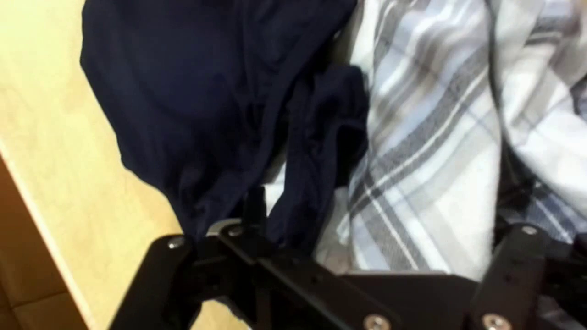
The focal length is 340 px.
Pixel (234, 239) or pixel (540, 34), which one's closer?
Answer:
Pixel (234, 239).
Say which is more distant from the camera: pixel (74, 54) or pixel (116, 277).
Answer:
Pixel (74, 54).
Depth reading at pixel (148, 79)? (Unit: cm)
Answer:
About 22.3 cm.
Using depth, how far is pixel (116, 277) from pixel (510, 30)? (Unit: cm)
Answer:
About 33.9 cm.
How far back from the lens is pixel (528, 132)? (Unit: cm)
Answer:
About 13.6 cm.
